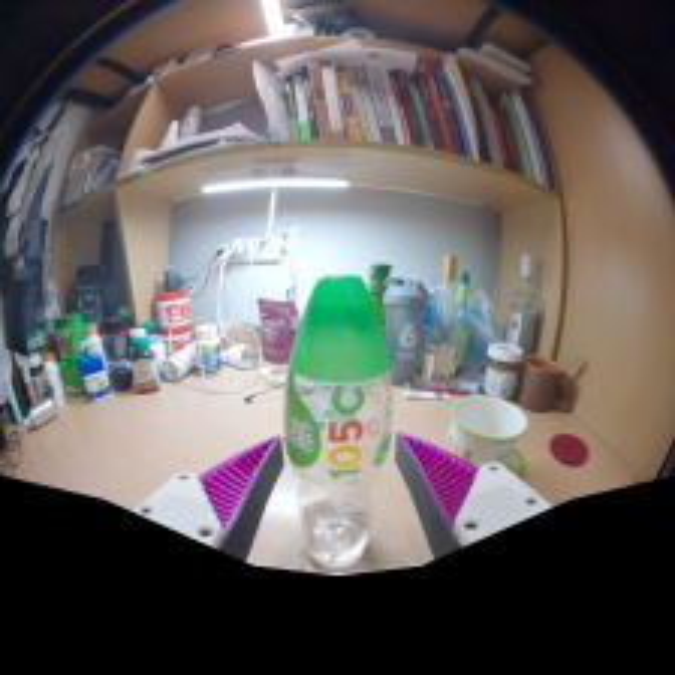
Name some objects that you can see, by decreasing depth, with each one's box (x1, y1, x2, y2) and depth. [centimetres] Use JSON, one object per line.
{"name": "red white container", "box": [157, 289, 190, 356], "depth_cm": 56.7}
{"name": "gray shaker bottle", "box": [383, 277, 428, 386], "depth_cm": 48.7}
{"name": "clear glass bottle", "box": [506, 253, 542, 356], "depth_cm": 47.9}
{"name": "brown mug", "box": [518, 356, 573, 413], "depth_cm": 37.9}
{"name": "white green mug", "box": [446, 395, 527, 476], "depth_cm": 28.7}
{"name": "green capped plastic bottle", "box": [286, 277, 392, 570], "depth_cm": 12.0}

